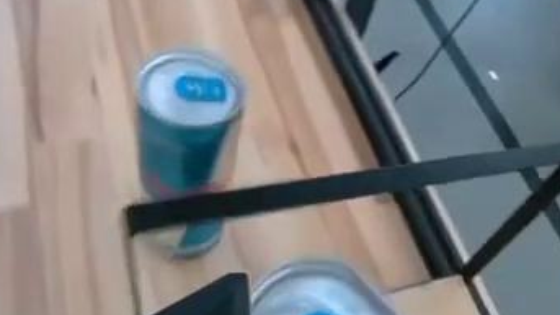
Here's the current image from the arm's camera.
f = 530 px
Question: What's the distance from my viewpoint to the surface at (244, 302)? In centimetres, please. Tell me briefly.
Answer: I'd say 10.2 cm.

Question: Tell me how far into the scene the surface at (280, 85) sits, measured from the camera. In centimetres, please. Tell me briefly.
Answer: 47.6 cm, roughly.

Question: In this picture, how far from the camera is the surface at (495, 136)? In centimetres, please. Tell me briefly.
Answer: Looks like 173.6 cm.

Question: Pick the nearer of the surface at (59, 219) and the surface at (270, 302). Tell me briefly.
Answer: The surface at (270, 302), by the look of it.

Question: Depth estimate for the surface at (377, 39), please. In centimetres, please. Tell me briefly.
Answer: The surface at (377, 39) sits about 193.5 cm away.

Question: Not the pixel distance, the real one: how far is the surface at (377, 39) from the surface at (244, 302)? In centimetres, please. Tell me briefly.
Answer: That's roughly 192.3 cm.

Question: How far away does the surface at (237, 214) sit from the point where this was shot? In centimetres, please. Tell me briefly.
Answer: About 18.0 cm from the camera.

